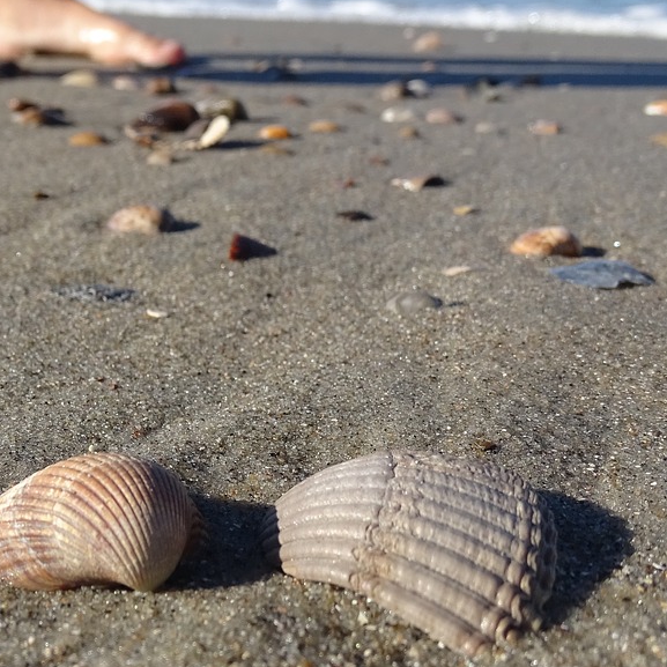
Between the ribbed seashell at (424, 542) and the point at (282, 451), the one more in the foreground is the ribbed seashell at (424, 542).
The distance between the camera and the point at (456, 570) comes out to 195 mm.
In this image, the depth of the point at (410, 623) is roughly 194 mm.
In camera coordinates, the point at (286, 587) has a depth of 200 mm.
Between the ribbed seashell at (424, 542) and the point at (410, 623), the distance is 10 mm.
